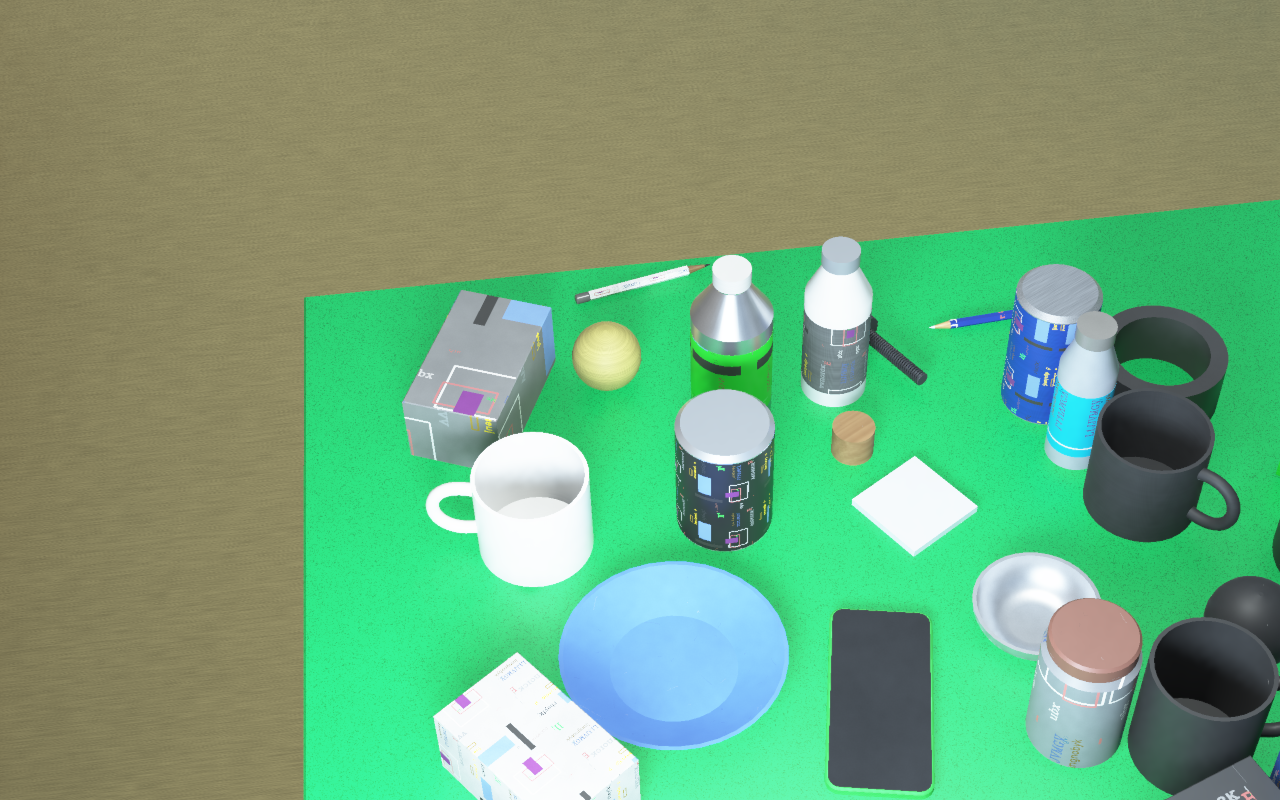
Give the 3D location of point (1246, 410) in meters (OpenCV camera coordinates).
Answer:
(0.489, 0.008, 1.592)

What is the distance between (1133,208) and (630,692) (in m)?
1.501

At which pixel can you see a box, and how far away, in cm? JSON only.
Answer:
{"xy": [479, 377], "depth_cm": 155.3}

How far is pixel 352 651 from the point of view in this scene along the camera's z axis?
4.774 feet

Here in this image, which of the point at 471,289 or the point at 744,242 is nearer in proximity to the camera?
the point at 471,289

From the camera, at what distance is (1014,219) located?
266.6 cm

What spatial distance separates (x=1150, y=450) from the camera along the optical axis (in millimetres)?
1548

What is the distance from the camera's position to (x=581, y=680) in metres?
1.412

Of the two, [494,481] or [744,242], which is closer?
[494,481]

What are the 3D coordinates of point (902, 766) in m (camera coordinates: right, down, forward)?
(0.181, 0.253, 1.365)

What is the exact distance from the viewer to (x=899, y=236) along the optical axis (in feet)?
8.693

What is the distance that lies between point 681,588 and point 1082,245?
0.520m

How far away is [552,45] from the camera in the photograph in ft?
9.703

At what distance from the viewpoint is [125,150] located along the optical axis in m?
2.819

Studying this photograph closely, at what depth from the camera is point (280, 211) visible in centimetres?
272.0

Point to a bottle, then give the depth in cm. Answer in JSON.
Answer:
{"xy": [732, 333], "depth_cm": 151.0}

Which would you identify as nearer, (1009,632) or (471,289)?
(1009,632)

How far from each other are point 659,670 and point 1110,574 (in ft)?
1.146

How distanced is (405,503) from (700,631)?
264mm
